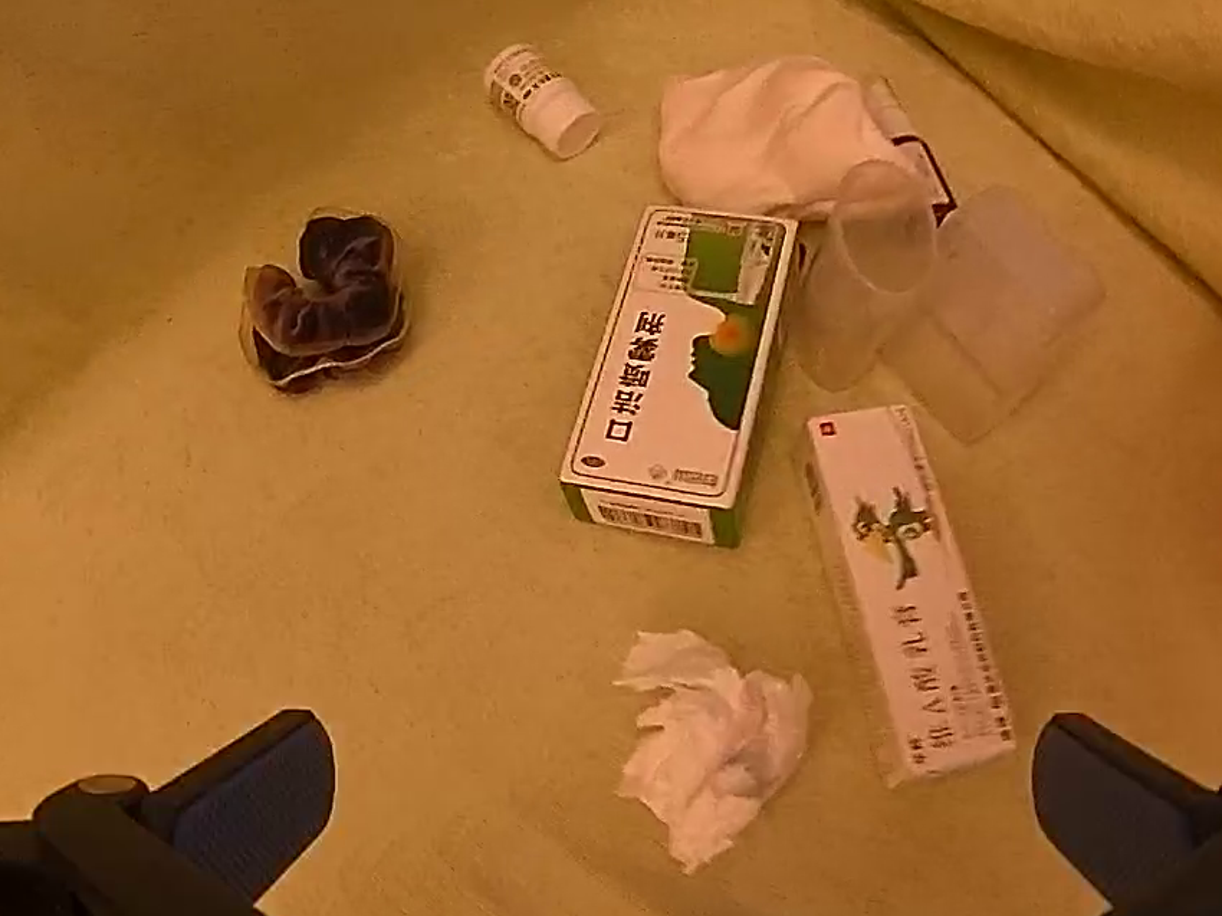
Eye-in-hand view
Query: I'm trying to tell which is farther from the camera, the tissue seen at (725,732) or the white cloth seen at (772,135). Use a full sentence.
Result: Between the tissue seen at (725,732) and the white cloth seen at (772,135), the one lying at greater depth is the white cloth.
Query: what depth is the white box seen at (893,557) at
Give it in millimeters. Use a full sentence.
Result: The camera is separated from the white box seen at (893,557) by 329 millimeters.
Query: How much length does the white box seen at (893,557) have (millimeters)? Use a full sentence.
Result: The estimate for the length of the white box seen at (893,557) is 120 millimeters.
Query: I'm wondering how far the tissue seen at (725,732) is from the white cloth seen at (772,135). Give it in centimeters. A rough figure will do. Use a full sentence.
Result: The actual distance between the white cloth seen at (772,135) and the tissue seen at (725,732) is close to 21 centimeters.
